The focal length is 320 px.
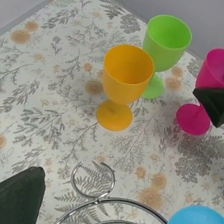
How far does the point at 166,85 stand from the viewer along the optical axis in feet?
2.364

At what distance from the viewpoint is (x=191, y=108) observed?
0.660 meters

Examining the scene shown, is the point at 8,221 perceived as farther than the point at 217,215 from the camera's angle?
No

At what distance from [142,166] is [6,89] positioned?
0.312 metres

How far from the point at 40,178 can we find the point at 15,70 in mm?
567

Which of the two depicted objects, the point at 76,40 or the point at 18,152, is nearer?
the point at 18,152

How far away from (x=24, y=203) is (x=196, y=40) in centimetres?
77.2

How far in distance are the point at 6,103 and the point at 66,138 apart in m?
0.138

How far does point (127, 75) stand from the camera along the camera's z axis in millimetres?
575

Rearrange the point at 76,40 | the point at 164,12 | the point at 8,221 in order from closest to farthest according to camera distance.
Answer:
1. the point at 8,221
2. the point at 76,40
3. the point at 164,12

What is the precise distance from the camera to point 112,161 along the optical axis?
60.6cm

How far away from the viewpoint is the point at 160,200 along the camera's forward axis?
0.578m

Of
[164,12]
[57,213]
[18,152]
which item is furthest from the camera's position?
[164,12]

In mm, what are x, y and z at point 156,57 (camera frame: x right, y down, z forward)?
(83, -99, 581)

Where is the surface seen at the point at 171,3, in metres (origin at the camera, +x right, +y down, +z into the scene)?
(0.152, -0.271, 0.796)

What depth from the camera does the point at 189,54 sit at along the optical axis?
30.78 inches

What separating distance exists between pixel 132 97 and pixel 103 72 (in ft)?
0.216

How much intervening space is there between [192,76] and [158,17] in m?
0.212

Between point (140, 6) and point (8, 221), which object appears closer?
point (8, 221)

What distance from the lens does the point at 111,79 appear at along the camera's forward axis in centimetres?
50.7

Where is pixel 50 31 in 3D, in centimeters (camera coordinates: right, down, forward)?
(-13.8, -18.1, 74.9)

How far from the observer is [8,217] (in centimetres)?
11.3

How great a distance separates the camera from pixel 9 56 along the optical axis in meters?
0.697
